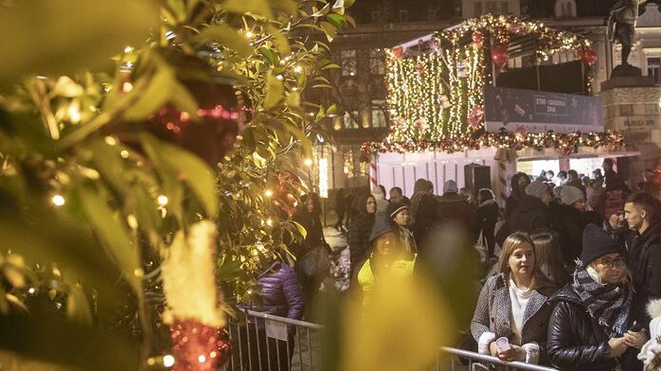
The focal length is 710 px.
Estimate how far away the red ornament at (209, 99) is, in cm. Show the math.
Edge pixels: (157, 110), (231, 150)
True size ≈ 11.6 cm
Size in pixels = √((231 − 157)² + (150 − 110)²) = 84 px
Depth = focal length × true size / size in pixels = 710 × 11.6 / 84 = 98.0 cm
